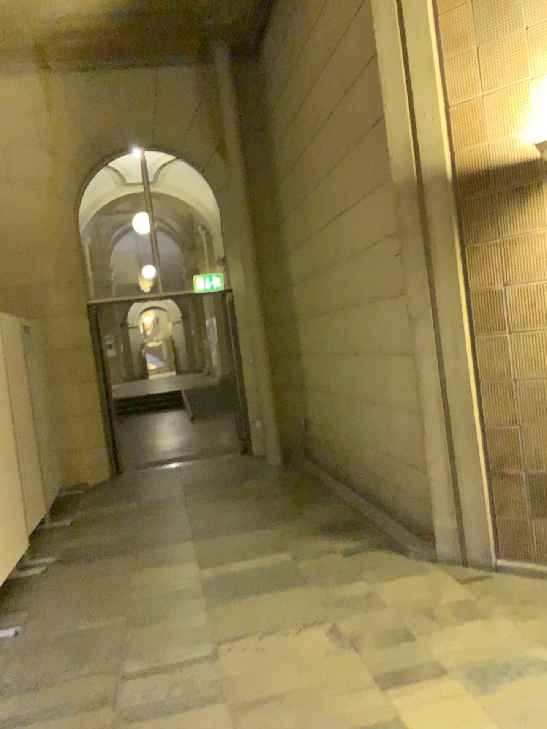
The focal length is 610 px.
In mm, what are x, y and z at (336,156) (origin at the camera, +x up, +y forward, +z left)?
(1631, 4965, -522)

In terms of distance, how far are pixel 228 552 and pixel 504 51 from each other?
349 cm

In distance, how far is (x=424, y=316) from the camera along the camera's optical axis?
3.52m

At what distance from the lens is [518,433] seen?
3.26m

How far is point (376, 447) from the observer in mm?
4871

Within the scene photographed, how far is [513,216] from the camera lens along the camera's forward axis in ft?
10.4

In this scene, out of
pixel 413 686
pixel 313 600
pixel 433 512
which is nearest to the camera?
pixel 413 686

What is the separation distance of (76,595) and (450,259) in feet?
9.91

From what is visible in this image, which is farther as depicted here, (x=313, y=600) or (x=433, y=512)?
(x=433, y=512)

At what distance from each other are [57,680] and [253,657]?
2.96ft

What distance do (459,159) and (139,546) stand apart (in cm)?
345

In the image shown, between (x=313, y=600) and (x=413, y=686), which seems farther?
(x=313, y=600)

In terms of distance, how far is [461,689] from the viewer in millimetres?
2377

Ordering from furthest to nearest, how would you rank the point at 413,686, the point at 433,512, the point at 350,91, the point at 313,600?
1. the point at 350,91
2. the point at 433,512
3. the point at 313,600
4. the point at 413,686

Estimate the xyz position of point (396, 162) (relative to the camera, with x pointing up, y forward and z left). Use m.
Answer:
(1.12, 3.51, -0.71)

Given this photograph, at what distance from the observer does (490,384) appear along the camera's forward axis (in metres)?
3.36

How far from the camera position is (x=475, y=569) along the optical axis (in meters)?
3.45

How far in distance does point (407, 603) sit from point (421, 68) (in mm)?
2881

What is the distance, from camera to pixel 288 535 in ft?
14.8

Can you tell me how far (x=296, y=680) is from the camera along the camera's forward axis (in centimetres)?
256

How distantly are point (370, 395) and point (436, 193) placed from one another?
1960 mm

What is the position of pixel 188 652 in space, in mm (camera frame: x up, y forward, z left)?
(-1418, 2918, 404)

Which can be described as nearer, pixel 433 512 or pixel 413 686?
pixel 413 686
